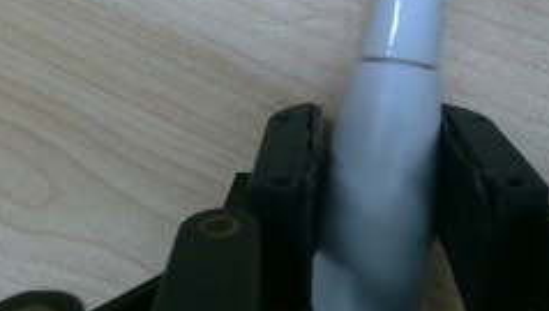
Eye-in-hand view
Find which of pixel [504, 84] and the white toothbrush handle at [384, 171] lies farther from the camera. pixel [504, 84]
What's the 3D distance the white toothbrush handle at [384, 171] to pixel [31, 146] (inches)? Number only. 3
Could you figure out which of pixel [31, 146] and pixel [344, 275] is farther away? pixel [31, 146]
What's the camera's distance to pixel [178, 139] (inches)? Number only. 5
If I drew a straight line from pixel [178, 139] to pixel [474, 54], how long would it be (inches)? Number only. 3
